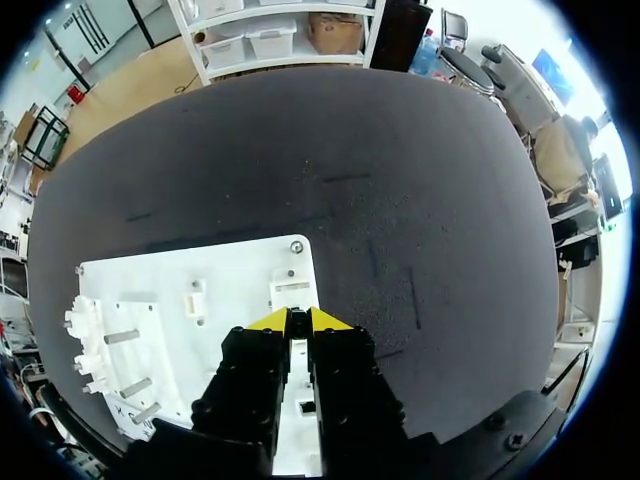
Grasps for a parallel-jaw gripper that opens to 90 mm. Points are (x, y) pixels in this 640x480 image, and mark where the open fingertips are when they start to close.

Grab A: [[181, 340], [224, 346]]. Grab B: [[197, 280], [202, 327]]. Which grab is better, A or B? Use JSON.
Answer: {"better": "B", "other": "misses"}

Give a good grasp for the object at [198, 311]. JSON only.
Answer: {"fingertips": [[181, 304], [216, 306]]}

